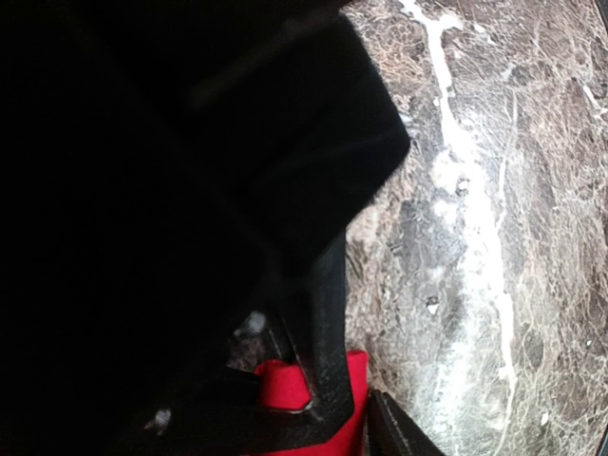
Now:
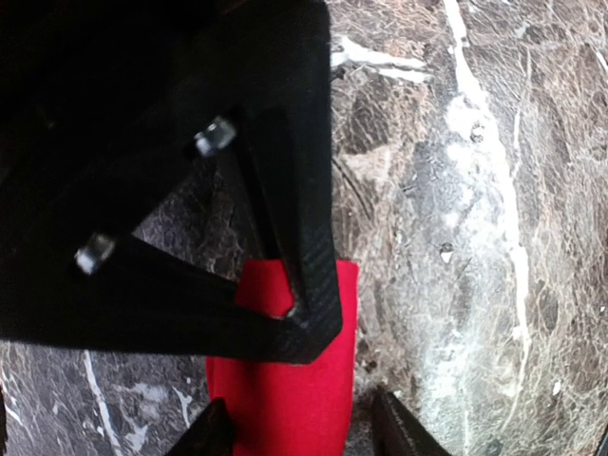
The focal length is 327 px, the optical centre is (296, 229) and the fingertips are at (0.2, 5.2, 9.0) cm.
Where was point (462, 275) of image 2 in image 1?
[448, 324]
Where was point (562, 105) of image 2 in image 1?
[548, 148]
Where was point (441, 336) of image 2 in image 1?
[429, 381]
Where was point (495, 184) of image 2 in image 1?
[480, 236]
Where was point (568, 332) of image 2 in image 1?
[554, 368]
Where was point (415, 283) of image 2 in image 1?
[404, 334]
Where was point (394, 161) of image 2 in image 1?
[382, 222]
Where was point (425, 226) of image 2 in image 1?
[412, 282]
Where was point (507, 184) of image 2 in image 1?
[492, 235]
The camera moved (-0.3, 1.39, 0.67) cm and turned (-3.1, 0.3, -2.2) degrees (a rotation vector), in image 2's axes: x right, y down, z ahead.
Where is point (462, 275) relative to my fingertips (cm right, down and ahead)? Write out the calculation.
In image 1: (448, 324)
Lens distortion: too large to triangulate
Depth ≈ 9.2 cm
Right of the camera ≈ 5.1 cm
Down from the camera ≈ 1.4 cm
Offset = (right, down, depth) − fingertips = (5.1, 1.4, 9.2) − (0.2, 5.2, 9.0) = (4.9, -3.8, 0.2) cm
Between the fingers? no
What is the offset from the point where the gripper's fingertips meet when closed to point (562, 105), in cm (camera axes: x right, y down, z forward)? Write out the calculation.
In image 1: (548, 148)
Lens distortion: too large to triangulate
Depth ≈ 8.6 cm
Right of the camera ≈ 9.7 cm
Down from the camera ≈ -4.5 cm
Offset = (right, down, depth) − fingertips = (9.7, -4.5, 8.6) − (0.2, 5.2, 9.0) = (9.5, -9.7, -0.4) cm
Between the fingers? no
